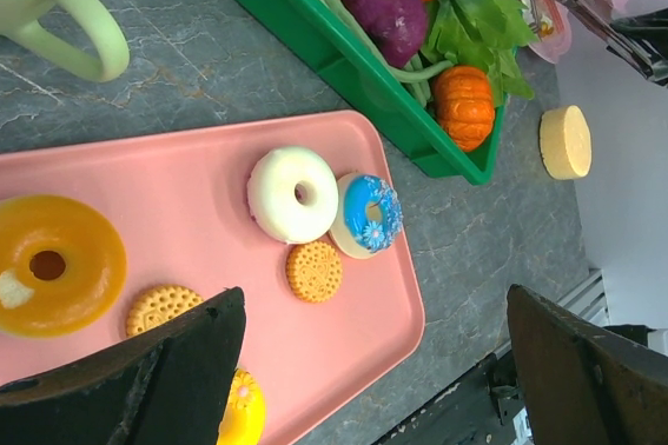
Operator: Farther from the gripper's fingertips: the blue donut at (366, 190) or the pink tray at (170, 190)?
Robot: blue donut
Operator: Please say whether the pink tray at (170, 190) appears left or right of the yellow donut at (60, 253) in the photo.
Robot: right
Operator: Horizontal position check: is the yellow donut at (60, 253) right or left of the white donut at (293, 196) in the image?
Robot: left
